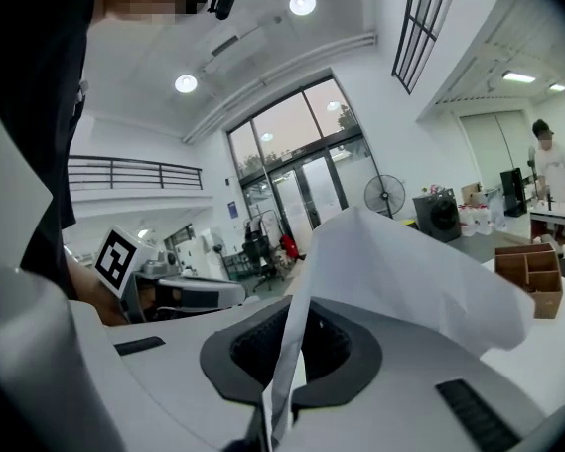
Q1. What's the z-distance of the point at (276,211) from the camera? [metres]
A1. Close to 3.89 meters.

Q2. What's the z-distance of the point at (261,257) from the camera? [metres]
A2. Close to 2.73 meters.

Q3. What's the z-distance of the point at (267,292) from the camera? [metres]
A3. Close to 2.62 meters.

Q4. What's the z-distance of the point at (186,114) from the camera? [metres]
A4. Close to 3.94 meters.

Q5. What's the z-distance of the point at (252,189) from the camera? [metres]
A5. Close to 4.17 meters.

